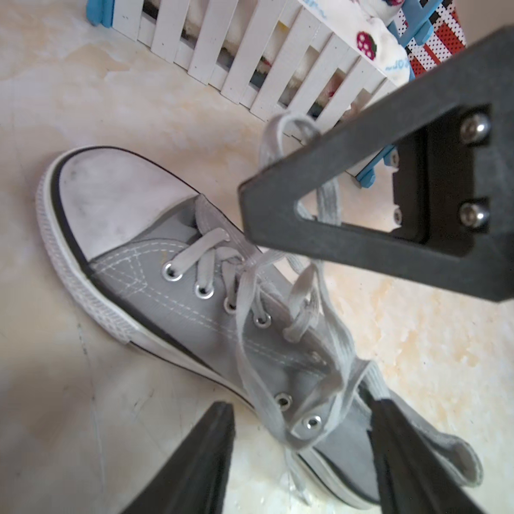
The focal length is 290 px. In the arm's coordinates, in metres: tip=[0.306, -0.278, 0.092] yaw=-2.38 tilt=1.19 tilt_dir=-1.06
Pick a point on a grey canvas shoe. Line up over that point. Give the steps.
Grey canvas shoe: at (162, 270)
Going straight down, the gripper lands at: (216, 443)
Offset right in the image ≈ -0.052 m
Offset up in the image ≈ 0.057 m
Image right, in the arm's axes = (cos(yaw), sin(yaw)) = (cos(-2.38), sin(-2.38)) = (-0.724, -0.690)
Image up, in the arm's axes = (-sin(yaw), cos(yaw)) = (0.690, -0.724)
Move = offset right · image right + offset up · image up = -0.052 · (-0.724, -0.690) + 0.057 · (0.690, -0.724) = (0.077, -0.005) m
New position = tip + move = (0.306, -0.278) + (0.077, -0.005) = (0.383, -0.283) m
Distance to move = √(0.077² + (-0.005)²) = 0.077 m
Lined up before the move (within 0.02 m)? 0.077 ≥ 0.02, so no
